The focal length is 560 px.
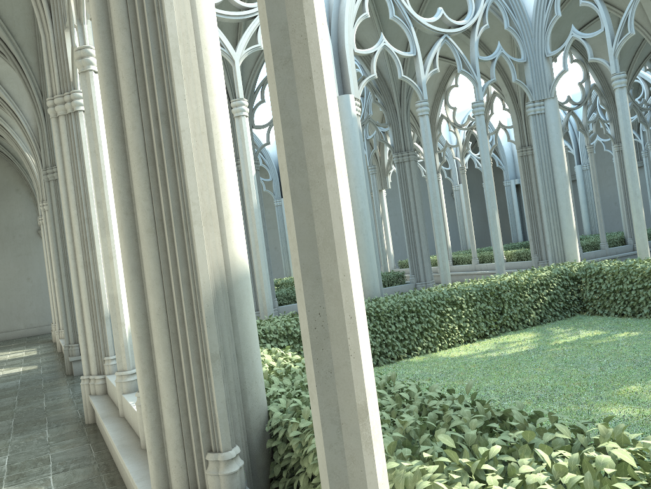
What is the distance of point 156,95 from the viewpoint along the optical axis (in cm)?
284

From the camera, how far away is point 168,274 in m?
2.87

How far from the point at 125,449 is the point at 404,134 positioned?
12072mm

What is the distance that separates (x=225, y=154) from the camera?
10.2 feet

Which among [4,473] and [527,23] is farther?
[527,23]

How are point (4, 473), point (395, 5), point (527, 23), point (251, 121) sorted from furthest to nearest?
point (251, 121)
point (527, 23)
point (395, 5)
point (4, 473)

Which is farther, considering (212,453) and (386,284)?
(386,284)

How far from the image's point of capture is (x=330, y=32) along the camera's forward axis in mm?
9049

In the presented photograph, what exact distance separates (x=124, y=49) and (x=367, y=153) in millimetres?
14021

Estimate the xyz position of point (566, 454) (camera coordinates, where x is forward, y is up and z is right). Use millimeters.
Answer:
(1972, -735, 841)

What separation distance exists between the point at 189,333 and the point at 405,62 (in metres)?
13.2

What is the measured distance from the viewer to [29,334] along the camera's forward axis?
21.8m

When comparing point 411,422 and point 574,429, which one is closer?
point 574,429

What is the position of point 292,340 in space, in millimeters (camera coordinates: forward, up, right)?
(7140, -1212, -415)

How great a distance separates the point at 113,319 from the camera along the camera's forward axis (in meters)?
5.63

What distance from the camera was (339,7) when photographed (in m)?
9.14

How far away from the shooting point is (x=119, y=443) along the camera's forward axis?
4700 mm

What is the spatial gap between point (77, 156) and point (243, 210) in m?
6.07

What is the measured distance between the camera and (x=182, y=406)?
2.86m

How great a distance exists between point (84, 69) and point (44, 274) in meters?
19.0

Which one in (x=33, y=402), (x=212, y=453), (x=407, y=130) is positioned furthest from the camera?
(x=407, y=130)

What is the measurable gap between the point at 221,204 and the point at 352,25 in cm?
694

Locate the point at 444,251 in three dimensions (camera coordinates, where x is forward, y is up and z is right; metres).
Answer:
(9.64, -0.12, 2.04)
